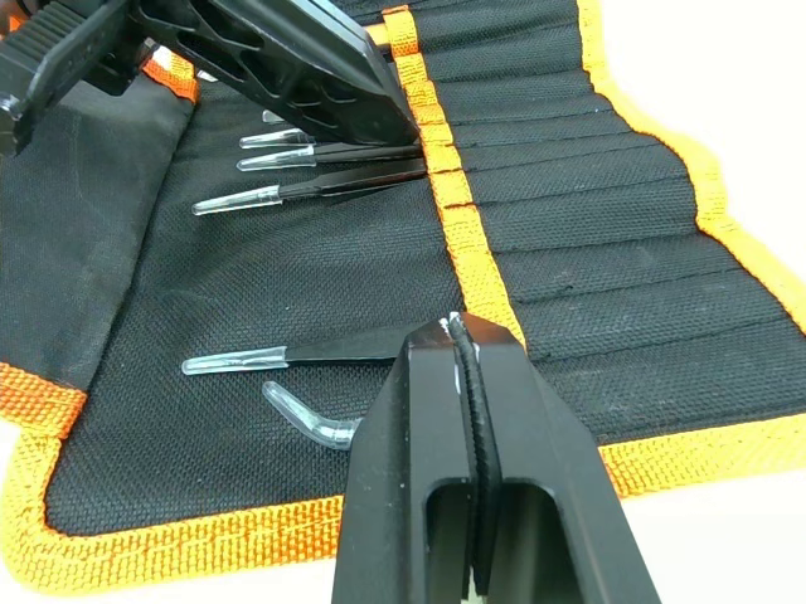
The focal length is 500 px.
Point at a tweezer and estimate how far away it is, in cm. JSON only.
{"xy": [382, 175], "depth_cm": 14.9}
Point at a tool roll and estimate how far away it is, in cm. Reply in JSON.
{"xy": [567, 220], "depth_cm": 12.9}
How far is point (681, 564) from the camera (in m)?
0.078
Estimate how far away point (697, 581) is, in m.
0.076
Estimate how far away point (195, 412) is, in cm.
10.3
